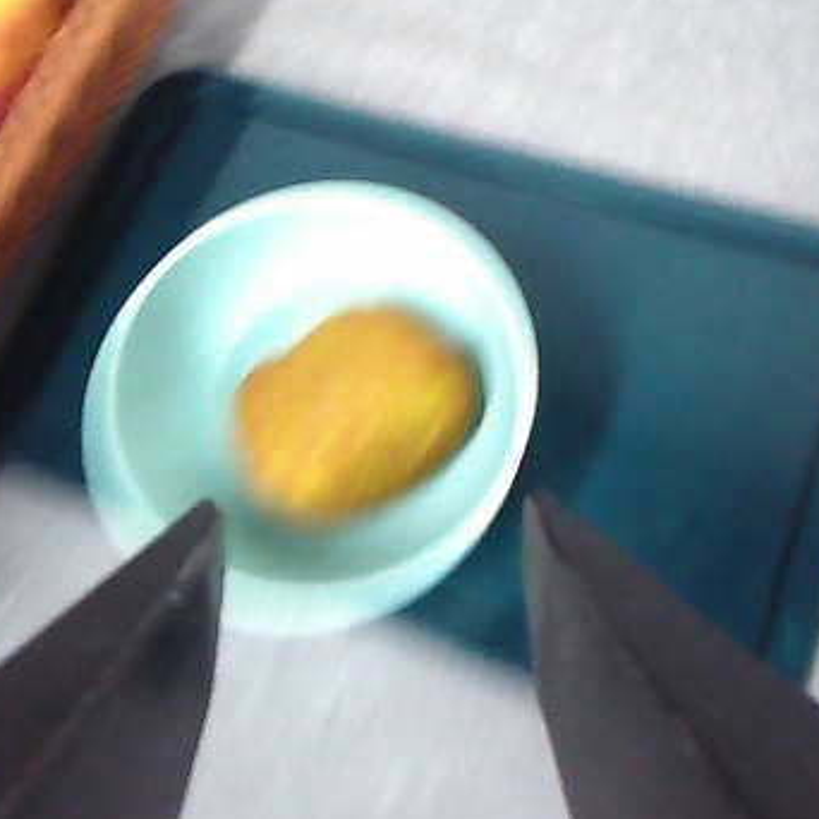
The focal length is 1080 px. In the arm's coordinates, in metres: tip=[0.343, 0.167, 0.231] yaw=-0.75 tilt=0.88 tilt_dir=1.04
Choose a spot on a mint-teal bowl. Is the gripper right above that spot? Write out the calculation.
Mint-teal bowl: at (156, 425)
Spot straight below the gripper: (548, 718)
Error right in the image ≈ -0.102 m
Error up in the image ≈ 0.074 m
Image right, in the arm's axes = (cos(yaw), sin(yaw)) = (cos(-0.75), sin(-0.75)) = (0.732, -0.682)
Image up, in the arm's axes = (-sin(yaw), cos(yaw)) = (0.682, 0.732)
Move = error right · image right + error up · image up = -0.102 · (0.732, -0.682) + 0.074 · (0.682, 0.732) = (-0.024, 0.124) m
New position = tip + move = (0.343, 0.167) + (-0.024, 0.124) = (0.319, 0.291) m
Length of the move = √((-0.024)² + 0.124²) = 0.126 m
Lined up (within 0.02 m)? 0.126 ≥ 0.02, so no
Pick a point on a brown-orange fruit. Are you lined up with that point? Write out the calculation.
Brown-orange fruit: at (355, 415)
Spot straight below the gripper: (548, 718)
Error right in the image ≈ -0.043 m
Error up in the image ≈ 0.072 m
Image right, in the arm's axes = (cos(yaw), sin(yaw)) = (cos(-0.75), sin(-0.75)) = (0.732, -0.682)
Image up, in the arm's axes = (-sin(yaw), cos(yaw)) = (0.682, 0.732)
Move = error right · image right + error up · image up = -0.043 · (0.732, -0.682) + 0.072 · (0.682, 0.732) = (0.018, 0.082) m
New position = tip + move = (0.343, 0.167) + (0.018, 0.082) = (0.361, 0.249) m
Length of the move = √(0.018² + 0.082²) = 0.084 m
Lined up (within 0.02 m)? 0.084 ≥ 0.02, so no
